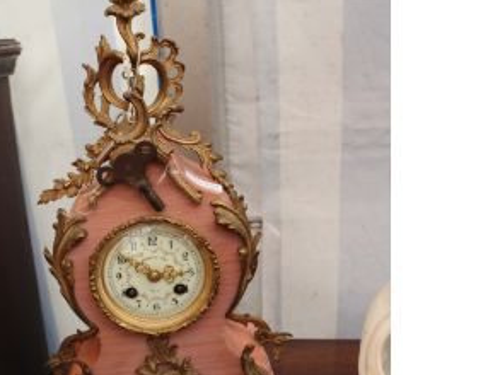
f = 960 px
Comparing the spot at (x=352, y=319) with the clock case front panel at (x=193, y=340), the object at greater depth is the spot at (x=352, y=319).
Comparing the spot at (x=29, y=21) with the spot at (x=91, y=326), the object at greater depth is the spot at (x=29, y=21).
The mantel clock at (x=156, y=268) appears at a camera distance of thirty-two inches.
